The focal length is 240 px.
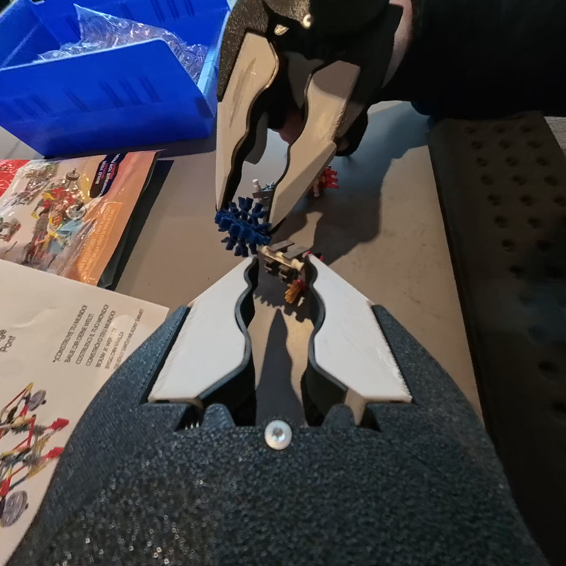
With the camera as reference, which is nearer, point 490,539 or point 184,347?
point 490,539

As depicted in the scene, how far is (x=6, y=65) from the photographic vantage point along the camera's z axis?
316mm

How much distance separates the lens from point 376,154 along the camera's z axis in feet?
0.85

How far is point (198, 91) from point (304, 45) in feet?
0.54

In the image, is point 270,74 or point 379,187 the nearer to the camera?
point 270,74

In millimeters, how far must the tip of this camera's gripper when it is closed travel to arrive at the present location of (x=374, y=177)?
163

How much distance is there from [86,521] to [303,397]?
0.15 metres

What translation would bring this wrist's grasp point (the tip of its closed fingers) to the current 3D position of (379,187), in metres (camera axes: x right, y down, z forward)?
(0.097, -0.082, 0.089)

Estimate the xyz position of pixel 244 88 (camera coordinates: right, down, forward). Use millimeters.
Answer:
(-23, -116, 141)

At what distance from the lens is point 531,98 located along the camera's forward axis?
0.23 metres

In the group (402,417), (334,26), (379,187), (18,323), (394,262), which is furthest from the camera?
(379,187)

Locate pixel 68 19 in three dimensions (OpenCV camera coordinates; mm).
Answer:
(-320, -392, 354)

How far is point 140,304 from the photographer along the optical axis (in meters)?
0.12

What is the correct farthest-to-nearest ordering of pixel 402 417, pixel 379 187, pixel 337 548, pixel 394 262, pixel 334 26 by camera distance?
1. pixel 379 187
2. pixel 394 262
3. pixel 334 26
4. pixel 402 417
5. pixel 337 548

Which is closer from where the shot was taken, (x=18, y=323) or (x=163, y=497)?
(x=163, y=497)

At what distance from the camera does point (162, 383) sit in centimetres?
6.6

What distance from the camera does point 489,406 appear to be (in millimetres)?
152

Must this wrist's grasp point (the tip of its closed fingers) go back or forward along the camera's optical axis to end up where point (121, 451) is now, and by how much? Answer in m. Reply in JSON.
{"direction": "back", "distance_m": 0.100}

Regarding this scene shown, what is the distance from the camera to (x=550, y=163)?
200 mm

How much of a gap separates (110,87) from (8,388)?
309 mm

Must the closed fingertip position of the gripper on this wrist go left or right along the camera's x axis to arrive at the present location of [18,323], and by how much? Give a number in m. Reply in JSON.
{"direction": "left", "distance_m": 0.109}

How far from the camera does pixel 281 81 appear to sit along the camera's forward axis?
146 mm

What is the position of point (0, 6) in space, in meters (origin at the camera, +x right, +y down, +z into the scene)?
(-1.583, -1.548, 1.331)

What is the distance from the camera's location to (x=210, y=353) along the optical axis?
0.07 metres

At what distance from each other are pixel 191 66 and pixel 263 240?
1.088 ft

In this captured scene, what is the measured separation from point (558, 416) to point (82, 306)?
0.26 m

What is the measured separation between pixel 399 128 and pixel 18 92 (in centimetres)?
42.6
